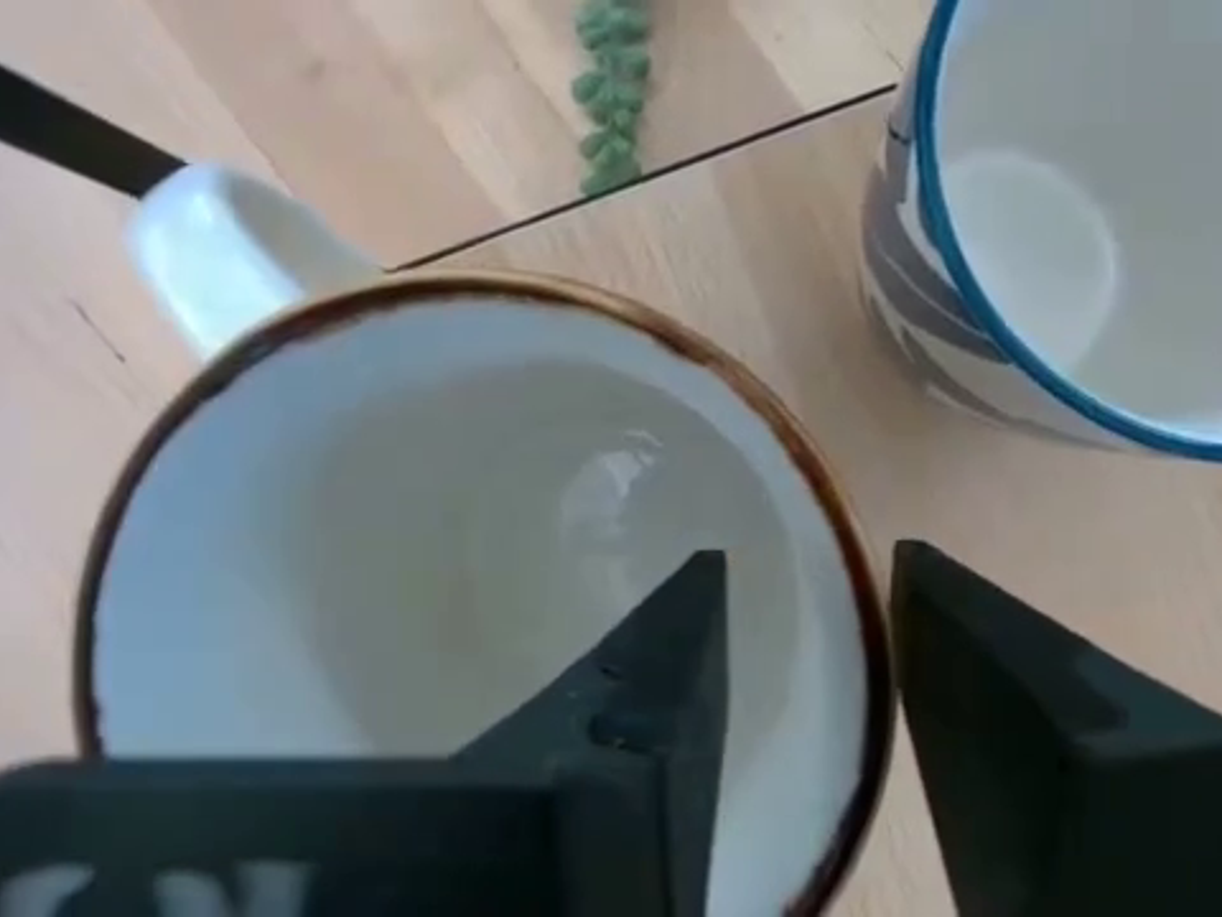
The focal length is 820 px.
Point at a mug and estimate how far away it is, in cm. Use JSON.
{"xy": [454, 449], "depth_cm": 13.0}
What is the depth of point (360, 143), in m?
0.253
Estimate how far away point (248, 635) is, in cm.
11.2
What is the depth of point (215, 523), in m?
0.105
